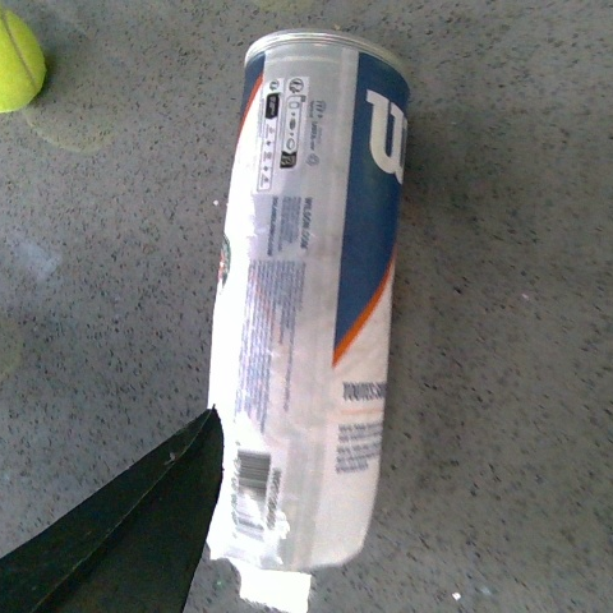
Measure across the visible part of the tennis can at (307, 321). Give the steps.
Actual size ≈ 7.1 cm
Endpoints: (213, 313), (390, 328)
Size in pixels = √((390 − 213)² + (328 − 313)²) = 178 px
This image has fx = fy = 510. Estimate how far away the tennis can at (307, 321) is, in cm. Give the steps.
Depth = focal length × actual size / size in pixels = 510 × 7.1 / 178 = 20.3 cm
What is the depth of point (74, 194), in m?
0.33
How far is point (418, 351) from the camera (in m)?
0.24
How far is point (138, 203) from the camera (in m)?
0.31
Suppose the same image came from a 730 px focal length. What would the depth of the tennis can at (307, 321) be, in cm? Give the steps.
Depth = focal length × actual size / size in pixels = 730 × 7.1 / 178 = 29.1 cm
